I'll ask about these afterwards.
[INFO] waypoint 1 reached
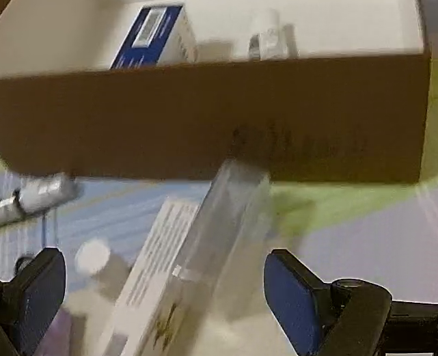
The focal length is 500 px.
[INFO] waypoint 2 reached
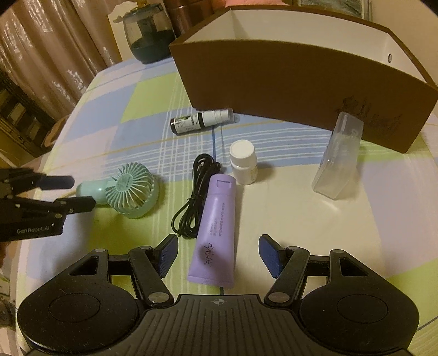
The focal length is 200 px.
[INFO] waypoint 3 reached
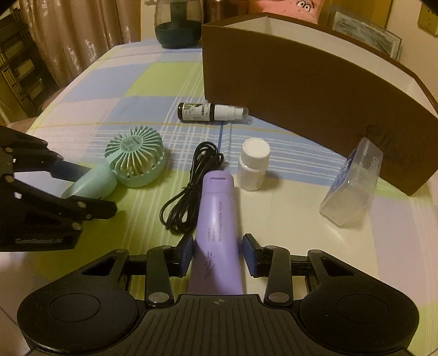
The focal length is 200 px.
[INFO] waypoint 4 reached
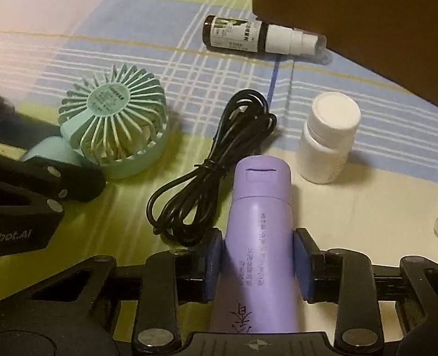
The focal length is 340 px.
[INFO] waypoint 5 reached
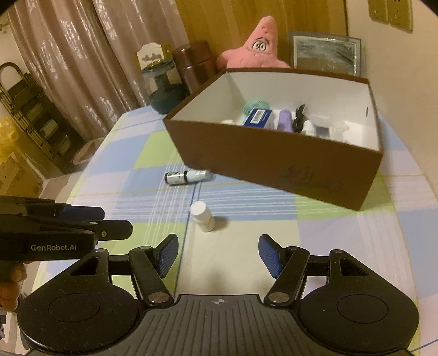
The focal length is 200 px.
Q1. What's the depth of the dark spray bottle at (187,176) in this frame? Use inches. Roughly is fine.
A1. Around 15 in.

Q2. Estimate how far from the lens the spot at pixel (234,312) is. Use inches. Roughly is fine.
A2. 2 in, roughly.

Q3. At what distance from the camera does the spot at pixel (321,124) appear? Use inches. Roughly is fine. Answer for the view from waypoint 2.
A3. Its depth is about 9 in.

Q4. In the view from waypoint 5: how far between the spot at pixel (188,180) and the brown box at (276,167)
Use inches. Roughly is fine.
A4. Around 7 in.

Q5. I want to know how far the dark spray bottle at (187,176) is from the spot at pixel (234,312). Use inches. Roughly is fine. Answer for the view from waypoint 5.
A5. About 13 in apart.

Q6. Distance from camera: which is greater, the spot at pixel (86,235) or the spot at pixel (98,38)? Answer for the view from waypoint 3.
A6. The spot at pixel (98,38), it's more distant.

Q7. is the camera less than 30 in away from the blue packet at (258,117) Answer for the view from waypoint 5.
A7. Yes.

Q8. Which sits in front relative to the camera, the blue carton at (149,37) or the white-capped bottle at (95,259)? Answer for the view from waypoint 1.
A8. the white-capped bottle

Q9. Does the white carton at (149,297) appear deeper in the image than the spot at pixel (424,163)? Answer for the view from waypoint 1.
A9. No.

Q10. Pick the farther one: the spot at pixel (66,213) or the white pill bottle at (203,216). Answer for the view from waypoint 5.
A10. Looks like the white pill bottle at (203,216).

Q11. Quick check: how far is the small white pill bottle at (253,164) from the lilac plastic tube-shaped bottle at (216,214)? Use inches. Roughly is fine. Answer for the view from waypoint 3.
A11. The distance is about 2 in.

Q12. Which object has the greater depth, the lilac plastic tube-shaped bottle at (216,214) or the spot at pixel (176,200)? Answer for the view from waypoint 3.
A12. It would be the spot at pixel (176,200).

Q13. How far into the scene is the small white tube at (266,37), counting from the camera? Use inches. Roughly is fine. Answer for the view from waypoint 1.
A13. That's 16 in.

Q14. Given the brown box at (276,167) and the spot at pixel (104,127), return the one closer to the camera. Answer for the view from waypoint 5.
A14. That would be the brown box at (276,167).

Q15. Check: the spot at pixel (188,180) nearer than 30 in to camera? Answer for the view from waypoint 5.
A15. Yes.

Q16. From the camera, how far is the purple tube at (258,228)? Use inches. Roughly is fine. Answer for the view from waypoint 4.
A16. Somewhere near 5 in.

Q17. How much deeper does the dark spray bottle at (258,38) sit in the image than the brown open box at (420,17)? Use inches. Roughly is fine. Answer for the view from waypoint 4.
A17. Around 2 in, I think.

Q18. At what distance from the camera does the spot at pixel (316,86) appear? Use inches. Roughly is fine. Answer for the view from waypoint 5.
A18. That's 14 in.

